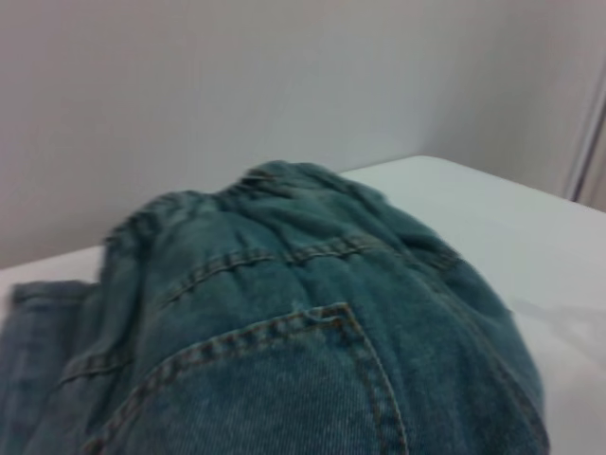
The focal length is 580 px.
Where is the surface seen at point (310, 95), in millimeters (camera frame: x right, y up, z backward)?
(12, 120, -518)

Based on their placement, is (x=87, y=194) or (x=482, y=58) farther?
(x=482, y=58)

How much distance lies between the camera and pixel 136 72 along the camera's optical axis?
14.95 inches

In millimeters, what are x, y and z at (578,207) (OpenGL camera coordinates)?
(293, 23, -605)

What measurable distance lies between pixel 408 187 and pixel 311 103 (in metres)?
0.138

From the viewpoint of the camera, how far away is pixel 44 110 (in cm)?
34.3

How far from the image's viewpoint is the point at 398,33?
0.586 m

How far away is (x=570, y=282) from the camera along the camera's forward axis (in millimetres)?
431

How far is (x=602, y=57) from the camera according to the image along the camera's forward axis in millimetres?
1140

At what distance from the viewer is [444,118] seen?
2.399 feet

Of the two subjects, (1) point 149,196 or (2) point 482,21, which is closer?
(1) point 149,196

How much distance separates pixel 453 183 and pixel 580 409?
1.190ft

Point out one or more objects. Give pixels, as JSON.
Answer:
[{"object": "stitched patch pocket", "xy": [285, 380]}]

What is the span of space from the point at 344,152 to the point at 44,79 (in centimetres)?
32.0

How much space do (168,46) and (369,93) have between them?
255 millimetres

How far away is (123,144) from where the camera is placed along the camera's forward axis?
15.38 inches

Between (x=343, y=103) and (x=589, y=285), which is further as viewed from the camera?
(x=343, y=103)

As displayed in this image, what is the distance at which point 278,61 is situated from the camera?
0.474m
